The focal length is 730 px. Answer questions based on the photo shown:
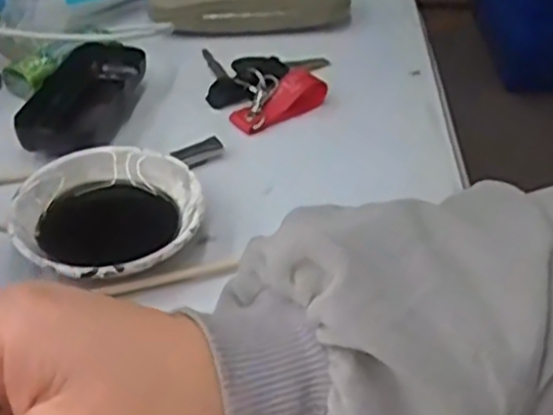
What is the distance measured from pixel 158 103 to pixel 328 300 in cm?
29.5

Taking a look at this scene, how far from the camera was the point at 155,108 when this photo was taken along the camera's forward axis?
1.580 feet

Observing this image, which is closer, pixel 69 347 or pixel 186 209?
pixel 69 347

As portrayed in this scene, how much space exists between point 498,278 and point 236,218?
164mm

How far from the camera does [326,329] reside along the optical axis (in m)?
0.227

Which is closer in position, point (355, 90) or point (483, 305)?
point (483, 305)

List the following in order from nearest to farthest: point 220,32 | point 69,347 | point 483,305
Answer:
1. point 69,347
2. point 483,305
3. point 220,32

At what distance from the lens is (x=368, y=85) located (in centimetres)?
49.8

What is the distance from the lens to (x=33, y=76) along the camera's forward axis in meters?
0.470

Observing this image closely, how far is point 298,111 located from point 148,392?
0.289 meters

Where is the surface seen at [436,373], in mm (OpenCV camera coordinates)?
(48, 50, 225)

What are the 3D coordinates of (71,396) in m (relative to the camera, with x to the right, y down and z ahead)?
(-0.056, 0.052, 0.199)

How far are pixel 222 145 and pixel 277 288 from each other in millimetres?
202

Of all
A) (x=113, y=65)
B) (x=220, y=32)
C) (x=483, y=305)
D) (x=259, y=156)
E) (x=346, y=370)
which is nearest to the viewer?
(x=346, y=370)

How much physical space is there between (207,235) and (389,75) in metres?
0.202

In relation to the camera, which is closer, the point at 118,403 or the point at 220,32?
the point at 118,403

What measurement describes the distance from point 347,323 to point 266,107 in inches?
10.07

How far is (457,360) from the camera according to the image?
9.05 inches

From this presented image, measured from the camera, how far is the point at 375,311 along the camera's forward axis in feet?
0.751

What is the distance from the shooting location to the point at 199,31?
540 millimetres

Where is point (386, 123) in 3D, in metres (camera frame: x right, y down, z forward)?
(0.072, -0.055, 0.476)

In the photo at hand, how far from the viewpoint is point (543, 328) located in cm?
25.0

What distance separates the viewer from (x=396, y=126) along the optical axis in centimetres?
47.4
